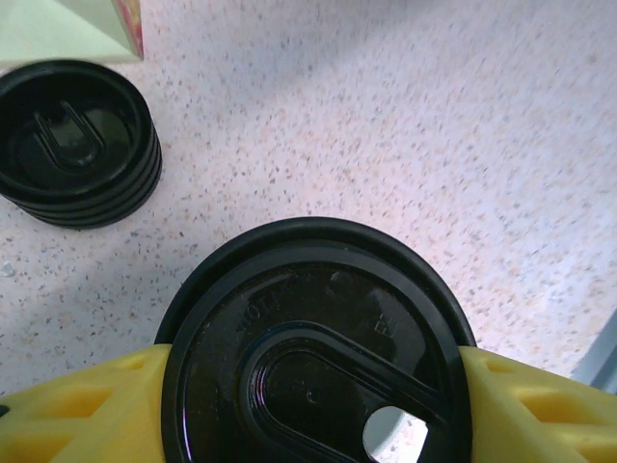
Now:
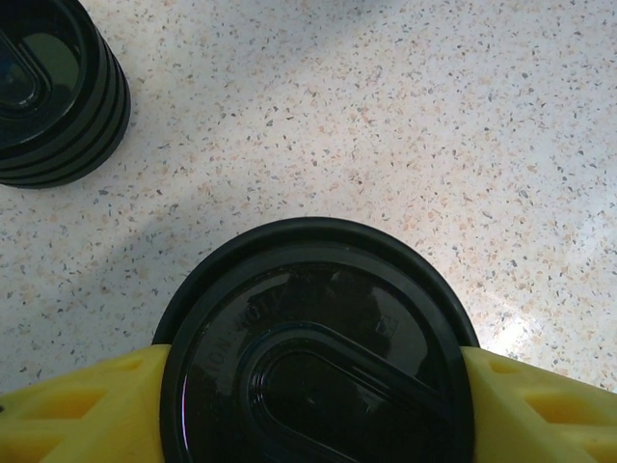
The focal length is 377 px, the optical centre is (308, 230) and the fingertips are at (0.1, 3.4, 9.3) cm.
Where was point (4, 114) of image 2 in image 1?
[63, 167]
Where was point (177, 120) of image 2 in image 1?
[197, 177]
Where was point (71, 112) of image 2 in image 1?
[122, 174]
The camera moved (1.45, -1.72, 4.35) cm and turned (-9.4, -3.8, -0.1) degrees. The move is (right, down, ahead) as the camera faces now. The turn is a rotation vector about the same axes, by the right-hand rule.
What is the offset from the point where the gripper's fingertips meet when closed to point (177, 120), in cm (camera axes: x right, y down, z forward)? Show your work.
Match in image 1: (197, 177)
Lens distortion: small
Corrected for the turn = (197, 177) rotated by (9.4, 3.8, 0.1) degrees = (220, 113)
Disparity in x = 220 - 177 = 43 px
Pixels from centre = 220 - 308 = -88 px
Depth = (focal length * move right - pixels from centre * move ahead) / disparity = (377 * 1.45 - (-88) * 4.35) / 43 = (546.65 - (-382.8)) / 43 = 929.45 / 43 = 21.6 cm
Right of the camera = (x - centre x) * depth / focal length = (177 - 308) * 21.6 / 377 = -7.5 cm
Down from the camera = (y - centre y) * depth / focal length = (120 - 230) * 21.6 / 377 = -6.3 cm
Offset = (right, down, depth) - fingertips = (-7.5, -6.3, 21.6) - (0.1, 3.4, 9.3) = (-7.6, -9.7, 12.3) cm
Would the fingertips close on that exact spot? no
